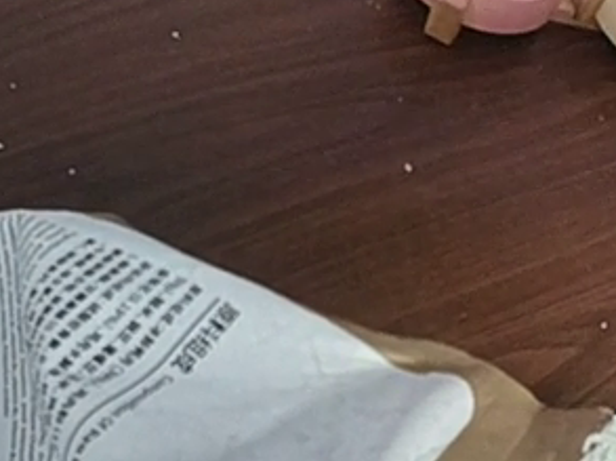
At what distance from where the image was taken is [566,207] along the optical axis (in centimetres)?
43.2

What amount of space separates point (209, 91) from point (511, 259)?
212mm

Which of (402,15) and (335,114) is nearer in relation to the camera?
(335,114)

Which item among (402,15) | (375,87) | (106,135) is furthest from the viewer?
(402,15)

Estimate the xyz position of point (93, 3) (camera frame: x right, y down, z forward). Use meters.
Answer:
(-0.150, -0.164, 0.472)

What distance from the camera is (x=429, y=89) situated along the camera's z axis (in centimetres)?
46.3

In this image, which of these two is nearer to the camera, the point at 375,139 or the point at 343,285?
the point at 343,285

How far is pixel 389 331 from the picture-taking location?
1.230ft

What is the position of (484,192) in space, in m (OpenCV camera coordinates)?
(0.108, -0.025, 0.428)

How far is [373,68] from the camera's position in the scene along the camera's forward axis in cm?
46.7

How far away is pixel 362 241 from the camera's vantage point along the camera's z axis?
1.314ft

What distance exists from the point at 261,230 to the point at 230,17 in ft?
0.56

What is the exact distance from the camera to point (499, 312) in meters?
0.39

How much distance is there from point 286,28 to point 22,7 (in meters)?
0.19

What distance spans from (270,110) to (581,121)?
0.706ft

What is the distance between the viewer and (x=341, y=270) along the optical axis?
15.35 inches

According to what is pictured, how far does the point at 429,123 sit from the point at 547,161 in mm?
81

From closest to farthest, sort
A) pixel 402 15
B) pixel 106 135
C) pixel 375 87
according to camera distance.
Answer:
pixel 106 135 < pixel 375 87 < pixel 402 15

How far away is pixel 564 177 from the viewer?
17.42 inches

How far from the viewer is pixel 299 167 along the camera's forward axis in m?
0.42

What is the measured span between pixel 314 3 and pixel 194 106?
126mm

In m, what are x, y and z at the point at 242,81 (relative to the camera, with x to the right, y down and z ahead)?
(-0.042, -0.096, 0.449)

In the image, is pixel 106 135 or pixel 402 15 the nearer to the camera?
pixel 106 135
